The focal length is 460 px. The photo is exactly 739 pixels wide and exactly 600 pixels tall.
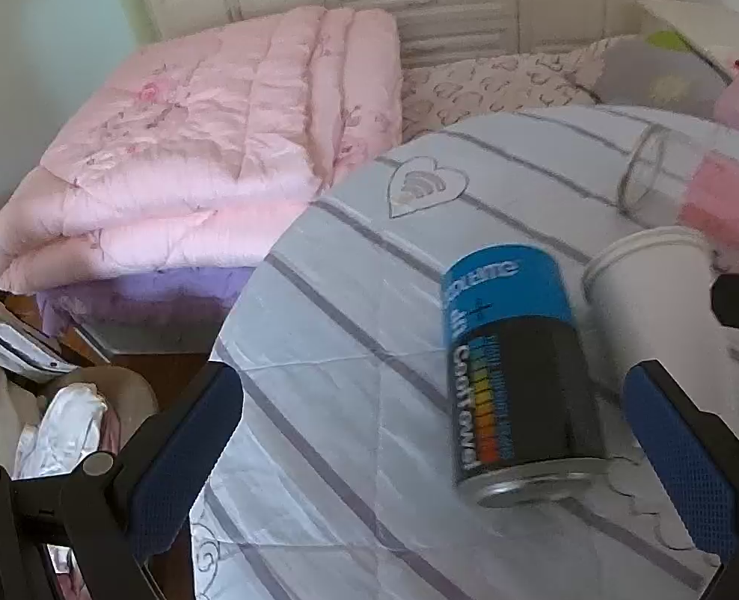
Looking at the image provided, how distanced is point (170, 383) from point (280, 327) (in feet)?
3.237

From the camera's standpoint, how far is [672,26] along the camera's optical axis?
99.7 centimetres

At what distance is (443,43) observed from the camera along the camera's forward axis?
166.8cm

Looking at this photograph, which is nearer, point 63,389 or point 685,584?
point 685,584

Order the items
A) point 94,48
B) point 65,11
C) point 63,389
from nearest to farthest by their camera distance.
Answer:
1. point 63,389
2. point 65,11
3. point 94,48

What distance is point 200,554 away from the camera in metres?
0.203

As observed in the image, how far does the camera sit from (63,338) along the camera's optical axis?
1.017 m

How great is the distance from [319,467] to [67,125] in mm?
1294

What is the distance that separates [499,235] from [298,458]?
185 millimetres

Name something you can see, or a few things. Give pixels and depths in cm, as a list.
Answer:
- striped round table (364, 563): 18.8 cm
- pink sleeve (731, 196): 19.9 cm
- white paper cup (652, 308): 17.6 cm
- folded pink quilt (200, 158): 73.2 cm

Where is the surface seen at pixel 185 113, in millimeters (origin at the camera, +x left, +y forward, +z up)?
(412, 886, 384)

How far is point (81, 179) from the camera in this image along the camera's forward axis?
2.548 ft

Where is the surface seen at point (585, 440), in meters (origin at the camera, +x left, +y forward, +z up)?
(-0.078, 0.153, -0.055)

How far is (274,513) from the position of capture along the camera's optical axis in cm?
20.9

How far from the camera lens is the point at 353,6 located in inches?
61.69

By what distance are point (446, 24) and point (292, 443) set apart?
1.839 metres

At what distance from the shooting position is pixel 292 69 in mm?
939

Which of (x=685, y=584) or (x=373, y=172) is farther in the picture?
(x=373, y=172)
